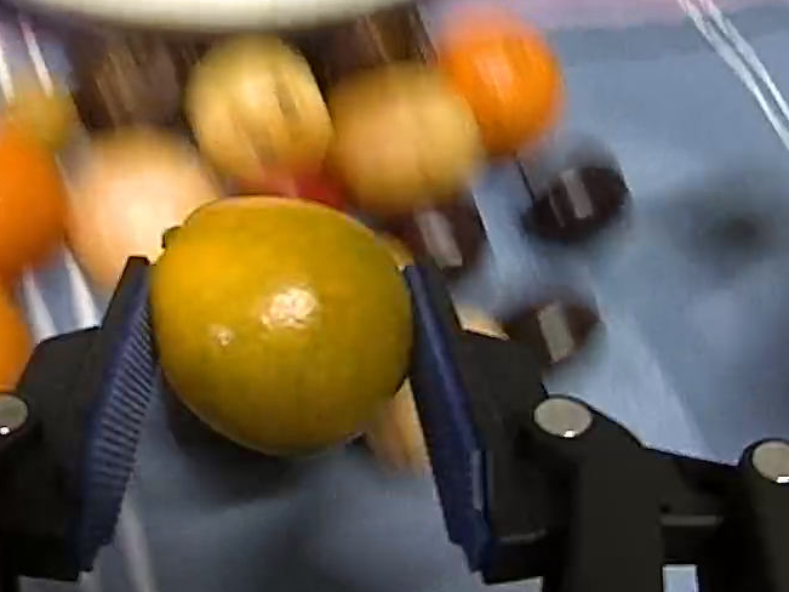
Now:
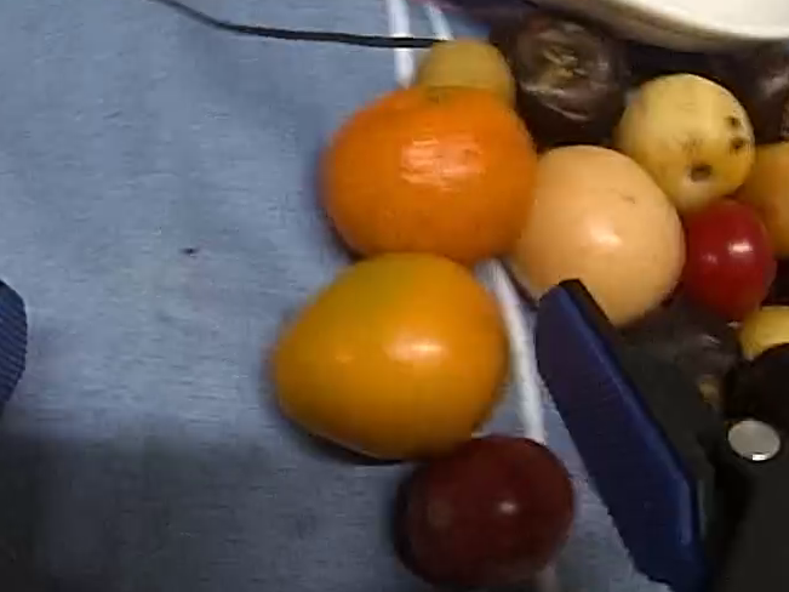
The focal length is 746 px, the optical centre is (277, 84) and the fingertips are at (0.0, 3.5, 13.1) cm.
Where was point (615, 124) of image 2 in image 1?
[185, 118]
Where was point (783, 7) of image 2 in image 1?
out of view
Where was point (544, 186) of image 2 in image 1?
[84, 190]
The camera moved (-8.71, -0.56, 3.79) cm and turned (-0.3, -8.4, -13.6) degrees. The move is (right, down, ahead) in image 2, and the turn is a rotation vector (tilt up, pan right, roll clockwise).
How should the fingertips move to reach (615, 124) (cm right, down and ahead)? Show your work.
In image 1: (185, 118)
Lens distortion: too large to triangulate
Depth by eye ≈ 18.8 cm
Right of the camera ≈ 9.2 cm
Down from the camera ≈ 1.1 cm
From the fingertips = (right, down, depth) − fingertips = (9.2, 1.1, 18.8) − (0.0, 3.5, 13.1) = (9.2, -2.4, 5.7) cm
Between the fingers? no
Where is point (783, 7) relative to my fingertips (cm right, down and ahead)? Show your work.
In image 1: out of view, so can't triangulate
Depth by eye ≈ 24.0 cm
Right of the camera ≈ 19.6 cm
Down from the camera ≈ -2.9 cm
From the fingertips = (right, down, depth) − fingertips = (19.6, -2.9, 24.0) − (0.0, 3.5, 13.1) = (19.6, -6.4, 10.9) cm
Between the fingers? no
